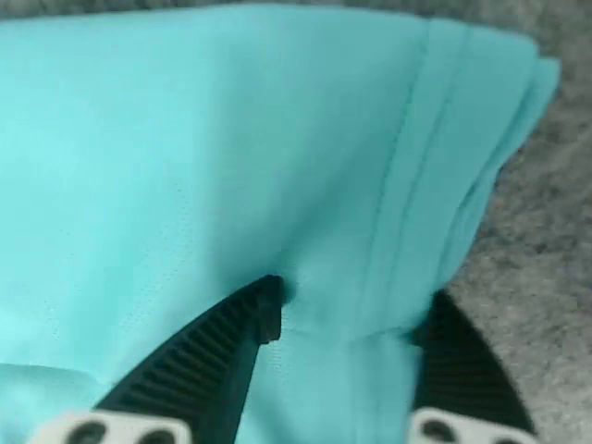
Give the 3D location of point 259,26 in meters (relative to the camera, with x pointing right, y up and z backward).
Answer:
(-0.010, 0.041, -0.087)

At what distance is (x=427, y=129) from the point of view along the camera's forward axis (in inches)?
3.66

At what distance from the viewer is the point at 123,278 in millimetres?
120

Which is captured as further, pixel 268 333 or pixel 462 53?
pixel 268 333

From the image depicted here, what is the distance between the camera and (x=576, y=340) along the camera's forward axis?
0.411 feet

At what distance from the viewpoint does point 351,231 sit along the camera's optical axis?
10.9 centimetres

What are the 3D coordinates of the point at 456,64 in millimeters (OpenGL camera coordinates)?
(31, 33, -87)

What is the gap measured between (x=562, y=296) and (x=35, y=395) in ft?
0.57

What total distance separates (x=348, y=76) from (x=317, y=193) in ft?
0.10

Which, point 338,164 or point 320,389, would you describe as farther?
point 320,389

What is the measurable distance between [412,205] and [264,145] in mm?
39

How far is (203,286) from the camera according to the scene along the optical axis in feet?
0.39

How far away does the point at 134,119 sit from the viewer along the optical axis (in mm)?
98

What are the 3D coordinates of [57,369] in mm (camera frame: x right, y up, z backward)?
(-83, -49, -139)

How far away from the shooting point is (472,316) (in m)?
0.12

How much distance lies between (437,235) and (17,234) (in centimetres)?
11.2

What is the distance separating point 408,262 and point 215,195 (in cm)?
5.2

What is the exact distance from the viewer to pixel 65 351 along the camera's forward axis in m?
0.14

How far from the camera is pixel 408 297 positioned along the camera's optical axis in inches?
4.40

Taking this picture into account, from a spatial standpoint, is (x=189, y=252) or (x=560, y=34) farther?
(x=189, y=252)

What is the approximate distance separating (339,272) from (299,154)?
0.04 m
